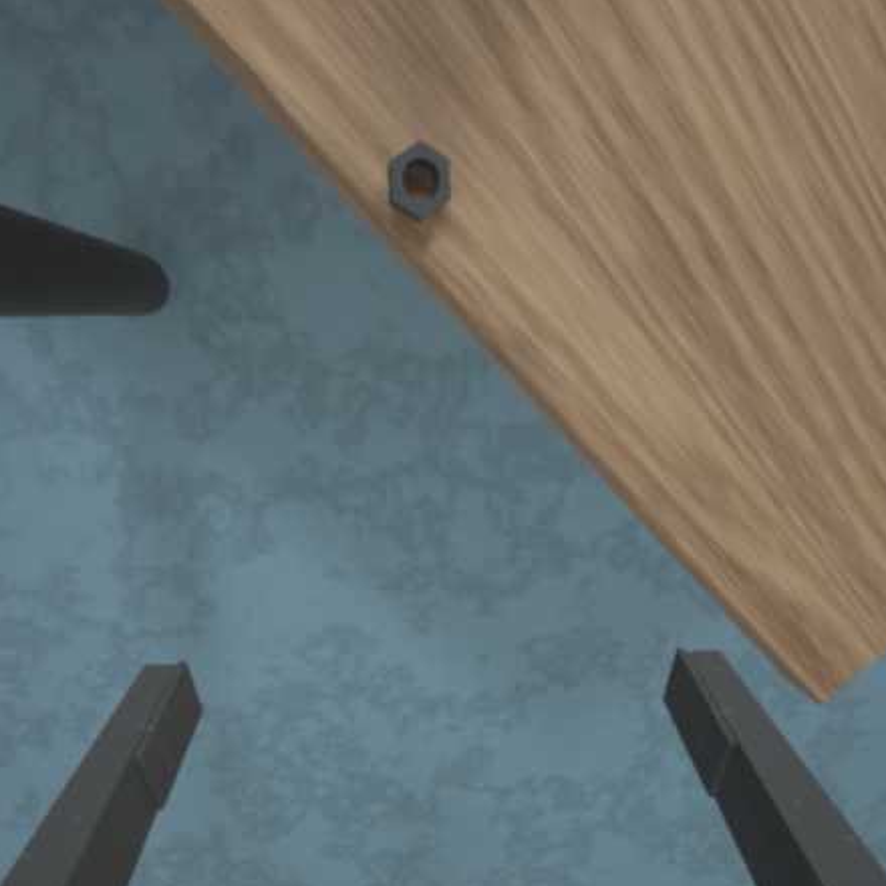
Query: Okay so which is closer to the fingers, the surface at [427, 184] or the surface at [709, 303]?
a) the surface at [427, 184] b) the surface at [709, 303]
Result: a) the surface at [427, 184]
Query: How far ahead, along the approach direction, is the nut from the gripper fingers?
a) 131 millimeters b) 241 millimeters c) 815 millimeters d) 443 millimeters
Result: a) 131 millimeters
Query: hand lined up w/ the nut to within 43 millimeters?
a) No b) Yes
Result: a) No
